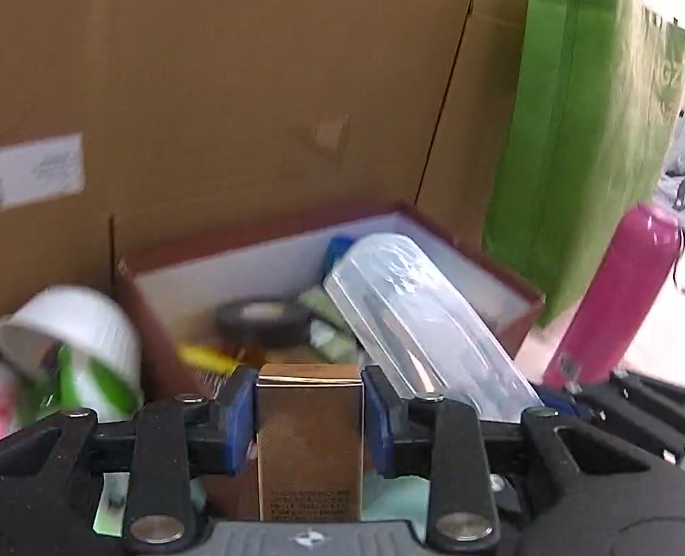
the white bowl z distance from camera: 27.5 centimeters
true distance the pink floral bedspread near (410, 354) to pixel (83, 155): not in view
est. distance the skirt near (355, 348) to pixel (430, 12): not in the image
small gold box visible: true
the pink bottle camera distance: 38.6 centimeters
